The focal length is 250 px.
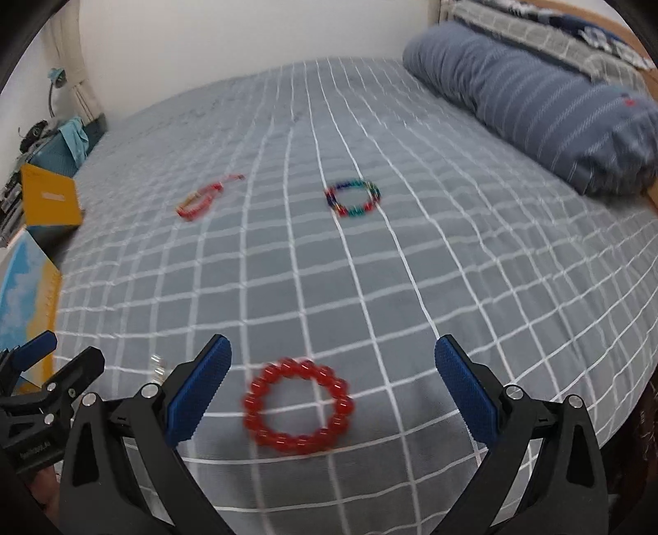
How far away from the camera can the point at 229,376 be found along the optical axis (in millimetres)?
167

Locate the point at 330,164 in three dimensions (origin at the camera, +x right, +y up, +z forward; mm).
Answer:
(-7, 147, 340)

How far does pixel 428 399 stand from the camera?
0.490 feet

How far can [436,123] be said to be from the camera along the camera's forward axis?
46.7 cm

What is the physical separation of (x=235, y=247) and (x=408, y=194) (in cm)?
20.3

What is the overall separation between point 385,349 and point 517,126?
49.1 cm

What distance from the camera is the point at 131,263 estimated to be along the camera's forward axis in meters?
0.241

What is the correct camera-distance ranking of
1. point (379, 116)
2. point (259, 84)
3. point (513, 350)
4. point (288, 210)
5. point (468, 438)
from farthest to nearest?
1. point (259, 84)
2. point (379, 116)
3. point (288, 210)
4. point (513, 350)
5. point (468, 438)

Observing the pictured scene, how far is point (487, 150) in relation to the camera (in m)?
0.366

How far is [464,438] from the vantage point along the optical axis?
4.97 inches

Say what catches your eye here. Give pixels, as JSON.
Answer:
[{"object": "red bead bracelet", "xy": [297, 405]}, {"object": "cord bracelet", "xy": [202, 202]}, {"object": "multicoloured bracelet", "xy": [353, 198]}]

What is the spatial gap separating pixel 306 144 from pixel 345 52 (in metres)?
0.834

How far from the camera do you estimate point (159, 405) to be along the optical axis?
0.056 meters

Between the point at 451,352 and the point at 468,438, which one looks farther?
the point at 468,438

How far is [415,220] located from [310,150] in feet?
0.739

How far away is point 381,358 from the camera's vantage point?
0.175 meters

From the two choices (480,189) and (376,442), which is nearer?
(376,442)

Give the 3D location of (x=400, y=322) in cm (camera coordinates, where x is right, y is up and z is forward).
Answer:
(5.0, -4.2, 19.1)
